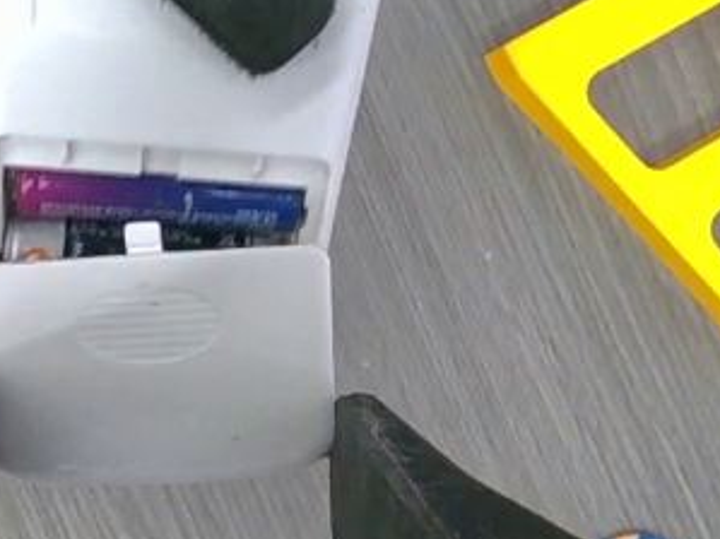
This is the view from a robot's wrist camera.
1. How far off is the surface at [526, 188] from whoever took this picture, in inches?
roughly 12.8 inches
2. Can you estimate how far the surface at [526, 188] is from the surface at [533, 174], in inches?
roughly 0.2 inches
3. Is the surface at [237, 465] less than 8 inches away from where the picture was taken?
yes
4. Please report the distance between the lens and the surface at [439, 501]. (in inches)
roughly 4.0 inches
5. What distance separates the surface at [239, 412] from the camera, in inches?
roughly 6.0 inches
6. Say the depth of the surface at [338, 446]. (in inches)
roughly 5.6 inches
